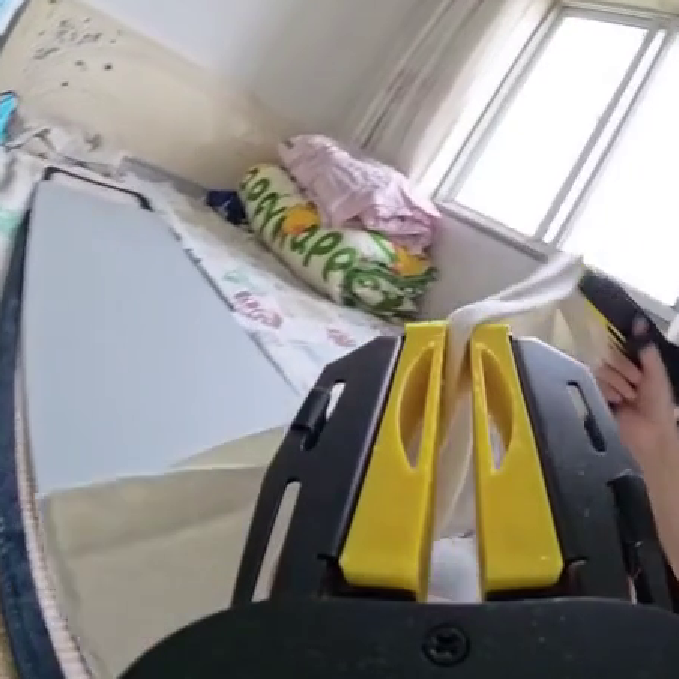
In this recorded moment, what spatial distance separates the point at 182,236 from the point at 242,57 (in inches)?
71.57

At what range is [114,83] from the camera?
2470 mm

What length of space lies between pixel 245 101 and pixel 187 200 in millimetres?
984

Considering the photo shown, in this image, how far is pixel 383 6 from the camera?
2.999 metres

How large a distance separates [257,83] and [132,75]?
3.210 ft

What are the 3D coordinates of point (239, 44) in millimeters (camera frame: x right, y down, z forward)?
(-888, -2168, 2748)

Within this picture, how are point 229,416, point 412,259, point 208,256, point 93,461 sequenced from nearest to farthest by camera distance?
point 93,461 < point 229,416 < point 208,256 < point 412,259

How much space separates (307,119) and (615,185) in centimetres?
254.6

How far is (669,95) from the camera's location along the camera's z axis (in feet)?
6.351

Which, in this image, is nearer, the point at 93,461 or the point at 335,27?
the point at 93,461

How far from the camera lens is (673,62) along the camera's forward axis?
1.889 m

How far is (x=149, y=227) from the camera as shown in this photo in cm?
185.2

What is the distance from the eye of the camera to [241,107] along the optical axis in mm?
3050

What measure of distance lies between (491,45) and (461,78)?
0.376 metres

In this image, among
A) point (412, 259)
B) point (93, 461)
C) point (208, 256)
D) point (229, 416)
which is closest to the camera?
point (93, 461)

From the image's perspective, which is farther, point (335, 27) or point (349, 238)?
point (335, 27)

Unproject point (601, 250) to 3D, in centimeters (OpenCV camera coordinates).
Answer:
(165.6, -57.7, 229.8)

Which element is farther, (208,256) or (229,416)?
(208,256)

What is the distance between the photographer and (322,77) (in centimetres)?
321.1

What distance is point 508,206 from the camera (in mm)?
2833

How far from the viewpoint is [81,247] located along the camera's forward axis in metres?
1.286

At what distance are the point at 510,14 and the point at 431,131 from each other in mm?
1179

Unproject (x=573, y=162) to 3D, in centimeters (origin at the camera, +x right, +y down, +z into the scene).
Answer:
(158.5, -125.6, 247.2)
